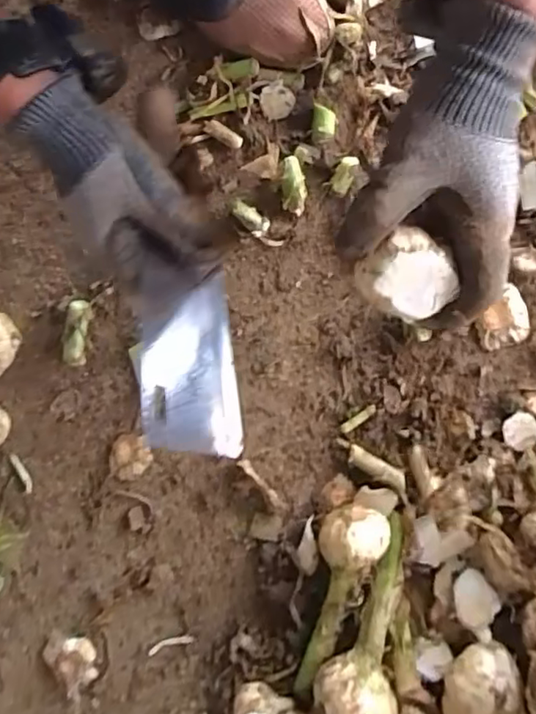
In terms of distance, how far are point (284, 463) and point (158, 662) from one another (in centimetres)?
17.4

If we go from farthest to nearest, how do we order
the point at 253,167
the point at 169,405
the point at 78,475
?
the point at 78,475
the point at 253,167
the point at 169,405

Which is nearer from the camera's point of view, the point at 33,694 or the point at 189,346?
the point at 189,346

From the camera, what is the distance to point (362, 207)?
0.893ft

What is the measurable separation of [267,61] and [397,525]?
38.9 centimetres

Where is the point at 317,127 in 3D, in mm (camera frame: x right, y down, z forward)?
(42, -196, 456)

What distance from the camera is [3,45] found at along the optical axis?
29.4 centimetres

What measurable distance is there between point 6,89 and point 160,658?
438mm

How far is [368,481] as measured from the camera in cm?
50.0

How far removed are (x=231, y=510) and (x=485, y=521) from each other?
195 millimetres

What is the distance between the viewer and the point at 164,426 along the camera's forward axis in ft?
1.00

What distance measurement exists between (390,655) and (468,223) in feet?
1.15

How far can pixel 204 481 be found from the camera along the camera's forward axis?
51.7 cm

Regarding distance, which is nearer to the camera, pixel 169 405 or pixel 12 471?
pixel 169 405

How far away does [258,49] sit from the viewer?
44.7cm

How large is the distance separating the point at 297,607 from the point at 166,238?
0.31 meters

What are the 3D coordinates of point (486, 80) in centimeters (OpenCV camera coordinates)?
(10.2, -12.9, 24.2)

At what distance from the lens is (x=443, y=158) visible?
0.840ft

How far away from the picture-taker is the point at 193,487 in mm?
520

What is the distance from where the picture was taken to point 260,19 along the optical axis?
426 mm

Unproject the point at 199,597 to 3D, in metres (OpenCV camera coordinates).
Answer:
(-0.052, 0.172, 0.529)

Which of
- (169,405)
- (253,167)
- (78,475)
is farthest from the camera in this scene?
(78,475)

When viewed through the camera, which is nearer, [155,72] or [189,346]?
[189,346]
